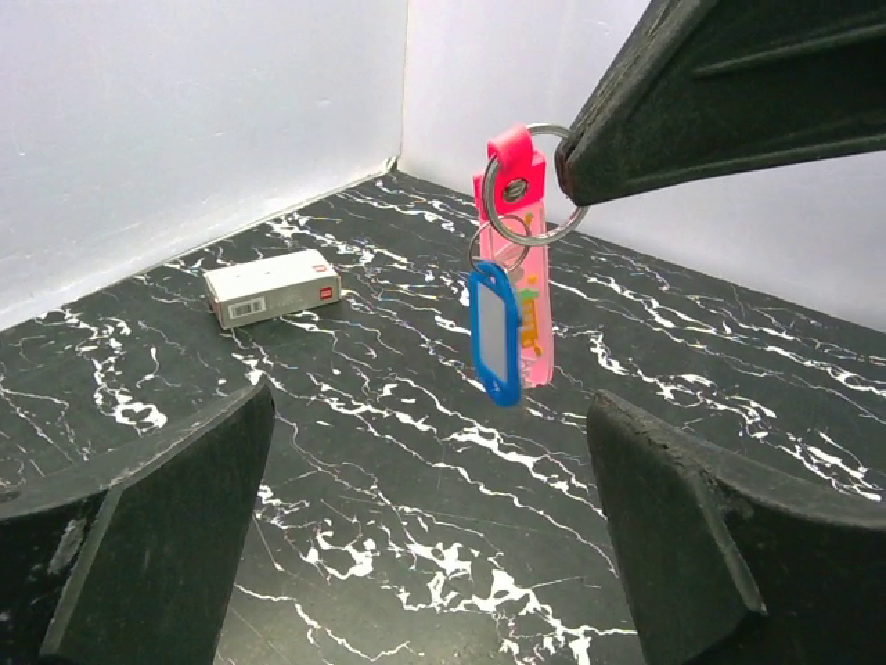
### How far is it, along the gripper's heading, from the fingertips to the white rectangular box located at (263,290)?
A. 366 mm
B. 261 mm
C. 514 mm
B.

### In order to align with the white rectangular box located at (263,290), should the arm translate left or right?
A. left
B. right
A.

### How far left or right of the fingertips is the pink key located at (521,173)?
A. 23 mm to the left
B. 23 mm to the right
B.

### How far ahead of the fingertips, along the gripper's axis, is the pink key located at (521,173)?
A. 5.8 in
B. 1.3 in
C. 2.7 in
B.

